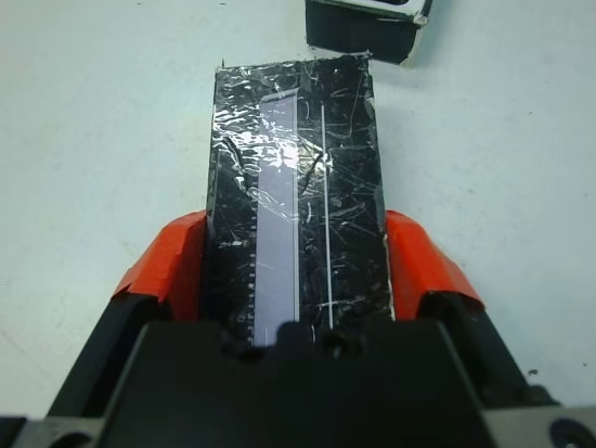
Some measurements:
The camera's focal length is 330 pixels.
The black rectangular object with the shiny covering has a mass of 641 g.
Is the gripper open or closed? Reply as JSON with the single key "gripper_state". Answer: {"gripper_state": "open"}
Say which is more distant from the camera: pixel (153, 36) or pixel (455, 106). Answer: Pixel (153, 36)
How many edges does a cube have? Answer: 12 edges
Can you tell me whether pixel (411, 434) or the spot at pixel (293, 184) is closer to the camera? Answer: Pixel (411, 434)
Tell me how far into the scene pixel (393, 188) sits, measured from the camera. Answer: 126 millimetres
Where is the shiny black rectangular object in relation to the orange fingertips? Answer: It is between the two orange fingertips.
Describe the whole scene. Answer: A gripper with orange-red fingertips reaches over a pale, slightly marked surface. Between its fingers is a black rectangular object with a shiny, wrinkled clear covering and a light grey stripe along it. Part of another dark object shows at the top edge of the view.
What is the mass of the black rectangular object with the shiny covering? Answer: 641 g
